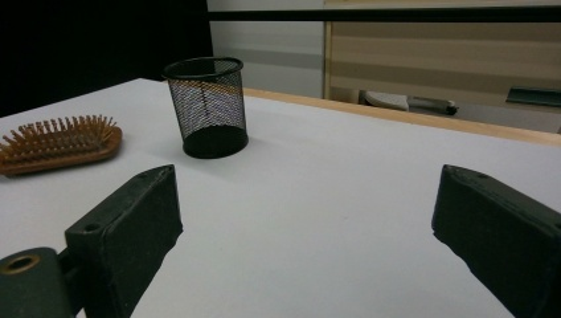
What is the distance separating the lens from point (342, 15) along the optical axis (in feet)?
3.488

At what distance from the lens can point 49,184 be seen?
0.304 metres

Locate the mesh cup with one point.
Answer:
(208,105)

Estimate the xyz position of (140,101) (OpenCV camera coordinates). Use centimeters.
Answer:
(-26.0, -10.7, 53.7)

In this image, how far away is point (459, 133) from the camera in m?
0.363

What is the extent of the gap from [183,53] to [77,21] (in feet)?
1.548

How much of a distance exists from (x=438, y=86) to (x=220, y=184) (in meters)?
1.323

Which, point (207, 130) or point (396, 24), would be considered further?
point (396, 24)

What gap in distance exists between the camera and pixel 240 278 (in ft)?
0.637

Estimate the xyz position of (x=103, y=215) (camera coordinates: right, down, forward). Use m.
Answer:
(-0.040, 0.013, 0.065)

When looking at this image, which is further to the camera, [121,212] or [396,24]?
[396,24]

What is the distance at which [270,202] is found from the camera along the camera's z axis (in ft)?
0.862

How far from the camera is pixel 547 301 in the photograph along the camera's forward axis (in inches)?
2.52

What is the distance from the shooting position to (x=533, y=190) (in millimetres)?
258

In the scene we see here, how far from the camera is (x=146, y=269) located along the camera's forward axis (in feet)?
0.244

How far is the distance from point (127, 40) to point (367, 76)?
1216 mm

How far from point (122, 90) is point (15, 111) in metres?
0.930

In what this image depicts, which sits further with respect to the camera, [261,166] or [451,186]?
[261,166]
